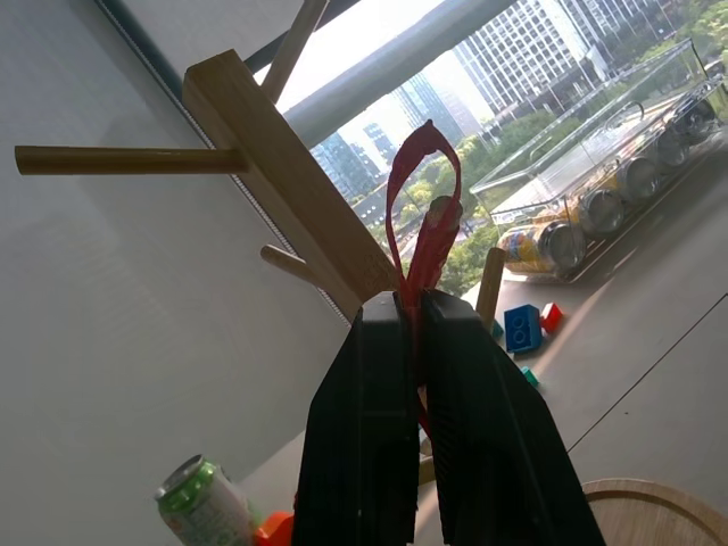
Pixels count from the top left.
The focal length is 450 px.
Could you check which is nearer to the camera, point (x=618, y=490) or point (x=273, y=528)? Point (x=618, y=490)
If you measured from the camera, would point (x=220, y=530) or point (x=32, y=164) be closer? Point (x=32, y=164)
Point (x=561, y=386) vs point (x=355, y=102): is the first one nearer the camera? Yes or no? Yes
